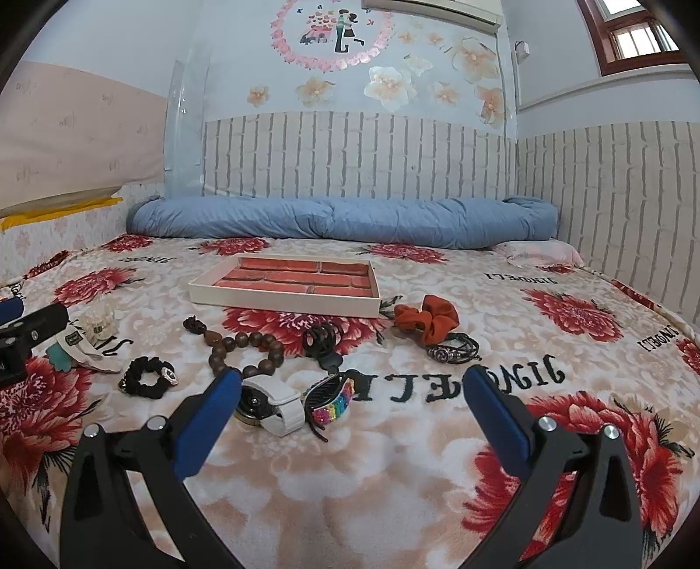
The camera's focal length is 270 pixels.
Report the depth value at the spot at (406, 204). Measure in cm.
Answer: 106.7
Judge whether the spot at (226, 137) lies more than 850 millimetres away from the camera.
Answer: yes
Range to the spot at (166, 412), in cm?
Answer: 19.2
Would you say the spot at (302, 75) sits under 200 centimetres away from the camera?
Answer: yes
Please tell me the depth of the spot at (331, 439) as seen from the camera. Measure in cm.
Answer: 19.3
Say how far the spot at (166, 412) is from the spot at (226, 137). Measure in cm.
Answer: 149.1
